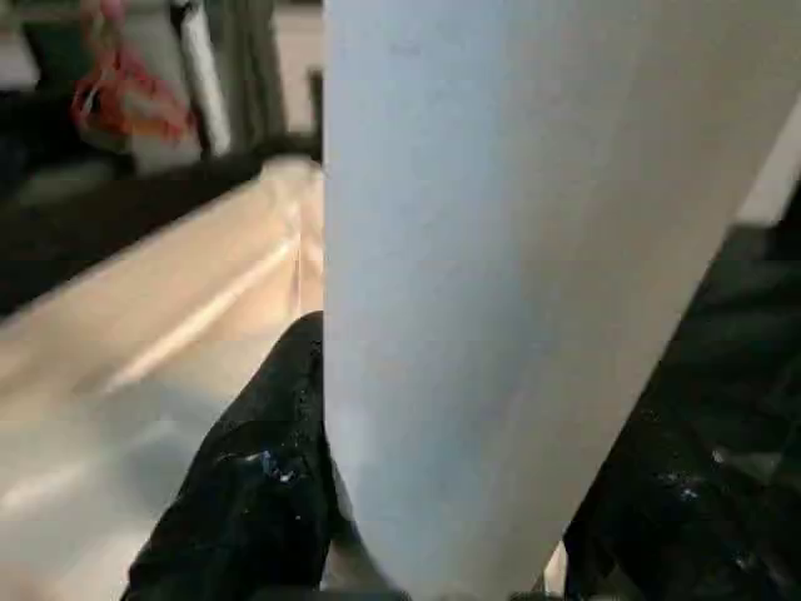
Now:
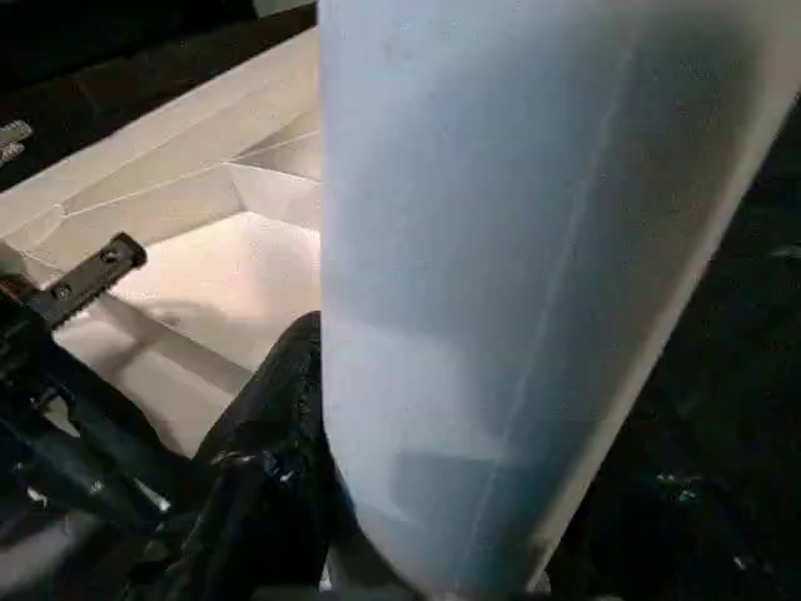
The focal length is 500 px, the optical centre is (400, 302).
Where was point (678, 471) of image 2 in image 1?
on the gripper
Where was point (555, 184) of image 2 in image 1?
out of view
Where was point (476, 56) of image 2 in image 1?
out of view
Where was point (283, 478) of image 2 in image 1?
on the gripper
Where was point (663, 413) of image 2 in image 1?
on the gripper
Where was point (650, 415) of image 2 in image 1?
on the gripper
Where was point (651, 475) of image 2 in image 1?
on the gripper
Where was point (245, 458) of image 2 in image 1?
on the gripper
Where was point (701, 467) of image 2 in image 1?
on the gripper
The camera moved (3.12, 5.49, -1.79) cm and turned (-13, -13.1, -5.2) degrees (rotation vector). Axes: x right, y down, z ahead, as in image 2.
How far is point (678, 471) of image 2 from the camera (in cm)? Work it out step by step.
Same point in image 1: it moves with the camera, so can't triangulate
Estimated depth ≈ 6.3 cm
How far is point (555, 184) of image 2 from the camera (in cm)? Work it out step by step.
Same point in image 1: out of view, so can't triangulate
Estimated depth ≈ 4.3 cm
